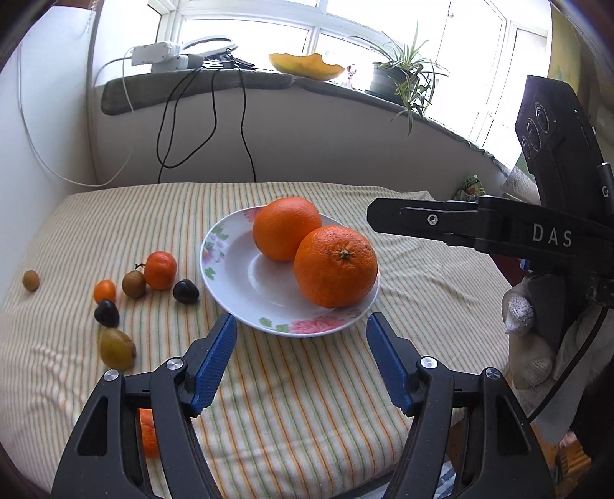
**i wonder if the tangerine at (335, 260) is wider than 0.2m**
No

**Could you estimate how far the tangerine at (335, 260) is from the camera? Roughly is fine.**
About 0.18m from the camera.

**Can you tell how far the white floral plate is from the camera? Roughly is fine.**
I'd estimate 0.22m.

